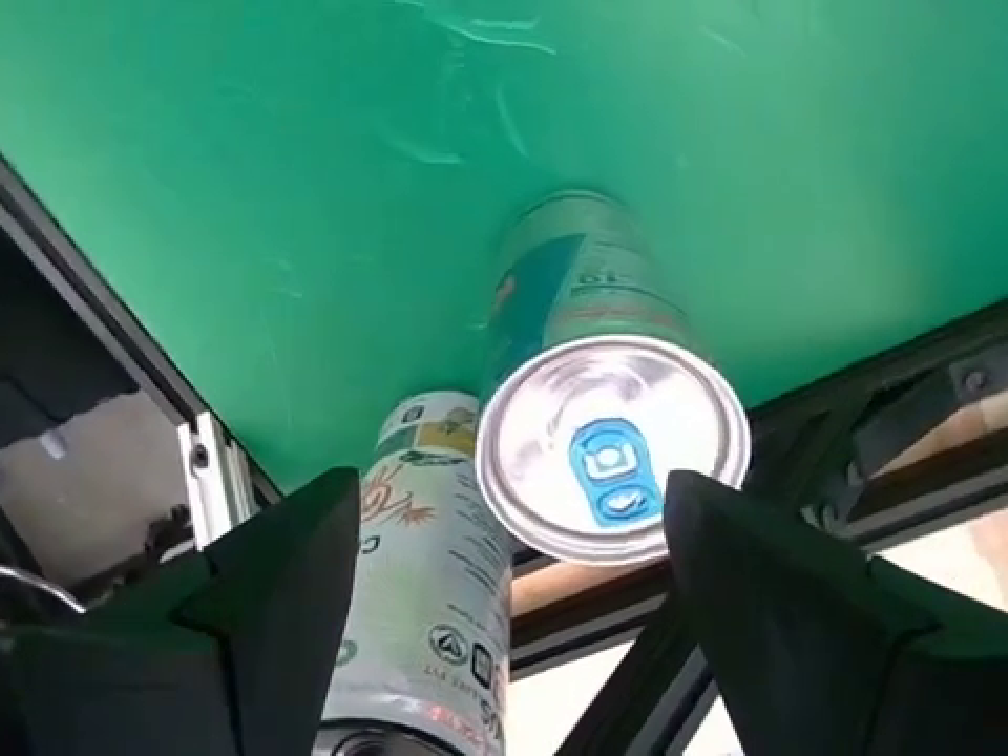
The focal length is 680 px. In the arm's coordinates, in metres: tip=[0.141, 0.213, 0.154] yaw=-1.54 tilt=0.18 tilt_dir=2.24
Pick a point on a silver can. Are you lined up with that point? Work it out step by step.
Silver can: pixel (612, 450)
Spot straight below the gripper: (528, 419)
Gap right in the picture ≈ 0.016 m
Gap up in the picture ≈ -0.005 m
Picture right, in the arm's axes = (cos(yaw), sin(yaw)) = (cos(-1.54), sin(-1.54)) = (0.031, -1.000)
Picture up, in the arm's axes = (-sin(yaw), cos(yaw)) = (1.000, 0.031)
Move = gap right × picture right + gap up × picture up = 0.016 × (0.031, -1.000) + (-0.005) × (1.000, 0.031) = (-0.005, -0.016) m
Target = tip + move = (0.141, 0.213) + (-0.005, -0.016) = (0.136, 0.197) m
Distance to move = √((-0.005)² + (-0.016)²) = 0.017 m
Lined up (within 0.02 m)? 0.017 < 0.02, so yes
